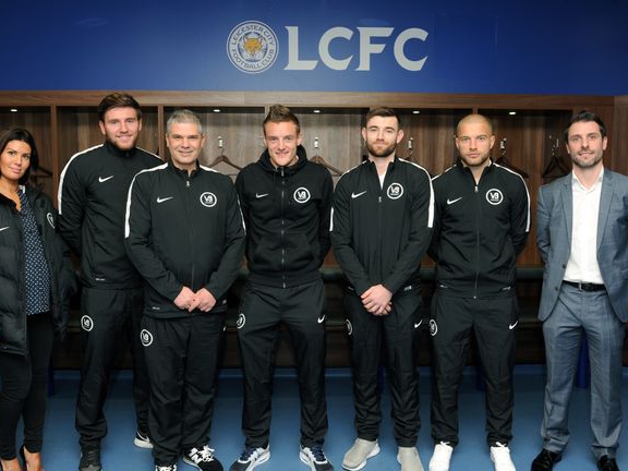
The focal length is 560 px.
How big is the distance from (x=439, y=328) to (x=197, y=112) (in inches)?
96.5

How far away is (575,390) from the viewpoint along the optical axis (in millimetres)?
3627

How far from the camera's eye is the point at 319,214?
2.62 meters

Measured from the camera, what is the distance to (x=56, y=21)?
4204 millimetres

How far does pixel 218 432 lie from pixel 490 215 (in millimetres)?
1779

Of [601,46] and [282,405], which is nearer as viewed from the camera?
[282,405]

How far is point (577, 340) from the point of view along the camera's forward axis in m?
2.55

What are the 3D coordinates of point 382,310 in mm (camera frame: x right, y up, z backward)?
(297, -326, -2446)

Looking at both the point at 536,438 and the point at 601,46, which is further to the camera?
the point at 601,46

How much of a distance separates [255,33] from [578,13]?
2.58 meters

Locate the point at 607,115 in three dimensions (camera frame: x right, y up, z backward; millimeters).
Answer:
(2000, 821, -3833)

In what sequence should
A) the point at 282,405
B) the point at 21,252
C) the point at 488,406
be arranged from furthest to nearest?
1. the point at 282,405
2. the point at 488,406
3. the point at 21,252

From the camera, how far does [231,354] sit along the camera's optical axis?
3922 millimetres

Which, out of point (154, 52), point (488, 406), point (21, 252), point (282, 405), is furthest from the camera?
point (154, 52)

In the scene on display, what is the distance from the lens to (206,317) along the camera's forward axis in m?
2.40

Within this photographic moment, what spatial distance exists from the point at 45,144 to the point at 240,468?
2792 mm

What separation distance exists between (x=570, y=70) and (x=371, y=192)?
2941 mm

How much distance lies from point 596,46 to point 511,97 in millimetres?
1319

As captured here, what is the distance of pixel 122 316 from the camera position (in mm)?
2510

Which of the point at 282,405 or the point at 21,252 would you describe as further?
the point at 282,405

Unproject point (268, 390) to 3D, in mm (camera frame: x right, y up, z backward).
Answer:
(-207, -710, -2548)

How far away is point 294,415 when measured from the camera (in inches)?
126

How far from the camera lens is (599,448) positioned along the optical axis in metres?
2.58
